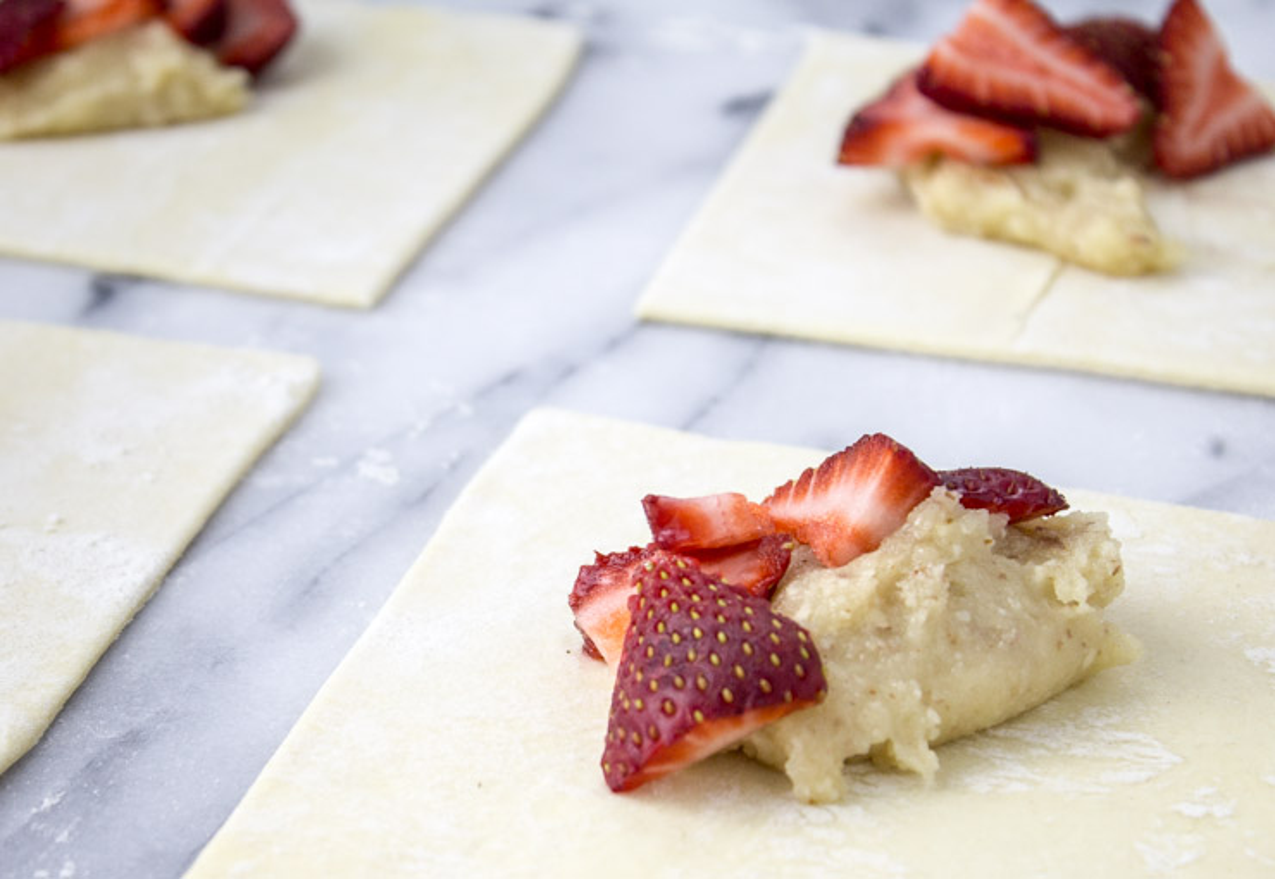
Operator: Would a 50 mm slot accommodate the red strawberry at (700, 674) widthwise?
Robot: yep
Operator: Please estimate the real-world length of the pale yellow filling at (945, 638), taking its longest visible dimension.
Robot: A ruler laid along the pale yellow filling at (945, 638) would read about 52 mm.
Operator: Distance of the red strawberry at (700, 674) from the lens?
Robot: The camera is separated from the red strawberry at (700, 674) by 286 mm.
